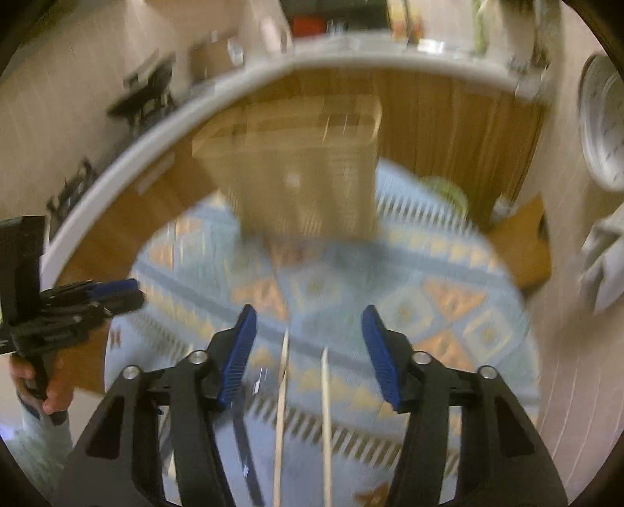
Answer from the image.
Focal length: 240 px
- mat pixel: 429,312
